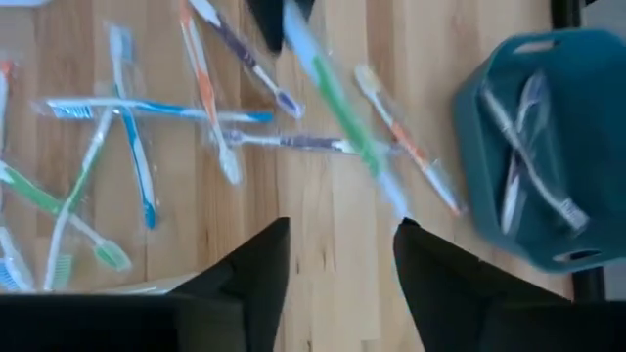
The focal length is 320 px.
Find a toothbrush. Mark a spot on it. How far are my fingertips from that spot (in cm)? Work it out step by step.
Where the fingertips would meet: pixel (343, 232), depth ≈ 10.9 cm
Toothbrush: pixel (370, 84), depth ≈ 32.5 cm
Ahead = object depth - fingertip depth = 32.5 - 10.9 = 21.6 cm
Right of the fingertips ≈ 4.8 cm
Down from the fingertips ≈ -11.4 cm
Straight-line distance = sqrt(ahead^2 + right^2 + down^2) = sqrt(21.6^2 + 4.8^2 + (-11.4)^2) = 24.9 cm
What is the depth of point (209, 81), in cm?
30.4
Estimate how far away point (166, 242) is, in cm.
28.9
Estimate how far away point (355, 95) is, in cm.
32.6
